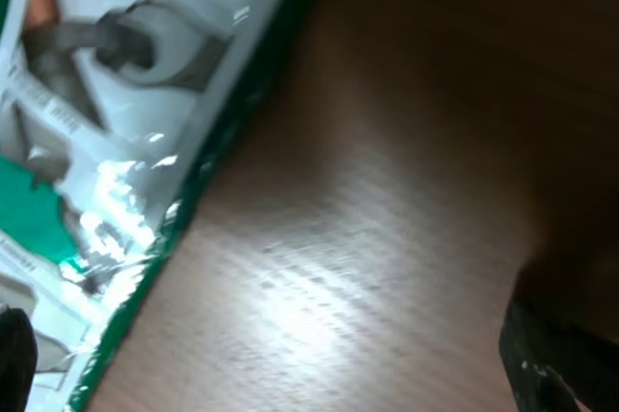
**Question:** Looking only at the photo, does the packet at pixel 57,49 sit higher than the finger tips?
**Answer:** yes

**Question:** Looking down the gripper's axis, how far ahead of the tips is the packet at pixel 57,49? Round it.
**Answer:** 5 centimetres

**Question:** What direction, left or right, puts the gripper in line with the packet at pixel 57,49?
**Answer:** left

